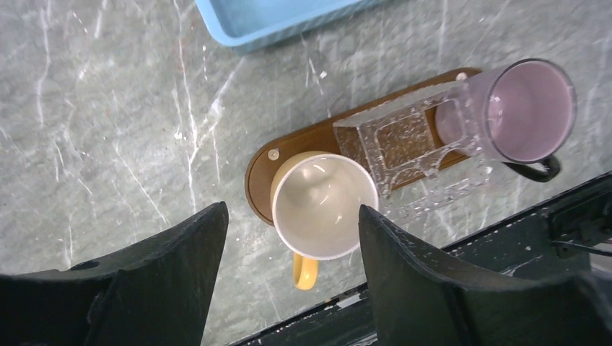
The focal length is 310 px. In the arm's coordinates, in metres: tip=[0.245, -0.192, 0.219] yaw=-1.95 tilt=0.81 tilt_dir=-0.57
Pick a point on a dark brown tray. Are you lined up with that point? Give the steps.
Dark brown tray: at (313, 137)
Going straight down, the gripper lands at: (276, 189)
Gap right in the image ≈ 0.047 m
Gap up in the image ≈ 0.040 m
Image right, in the arm's axes = (cos(yaw), sin(yaw)) = (cos(-1.95), sin(-1.95)) = (-0.370, -0.929)
Image up, in the arm's axes = (-sin(yaw), cos(yaw)) = (0.929, -0.370)
Move = gap right × image right + gap up × image up = 0.047 × (-0.370, -0.929) + 0.040 × (0.929, -0.370) = (0.020, -0.058) m
Goal = tip + move = (0.245, -0.192) + (0.020, -0.058) = (0.265, -0.250) m
Distance to move = √(0.020² + (-0.058)²) = 0.061 m
Lined up (within 0.02 m)? 0.061 ≥ 0.02, so no
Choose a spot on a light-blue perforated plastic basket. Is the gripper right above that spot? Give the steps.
Light-blue perforated plastic basket: at (249, 24)
Going straight down, the gripper lands at: (276, 189)
Gap right in the image ≈ -0.017 m
Gap up in the image ≈ 0.157 m
Image right, in the arm's axes = (cos(yaw), sin(yaw)) = (cos(-1.95), sin(-1.95)) = (-0.370, -0.929)
Image up, in the arm's axes = (-sin(yaw), cos(yaw)) = (0.929, -0.370)
Move = gap right × image right + gap up × image up = -0.017 × (-0.370, -0.929) + 0.157 × (0.929, -0.370) = (0.152, -0.042) m
Goal = tip + move = (0.245, -0.192) + (0.152, -0.042) = (0.397, -0.234) m
Distance to move = √(0.152² + (-0.042)²) = 0.158 m
Lined up (within 0.02 m)? 0.158 ≥ 0.02, so no
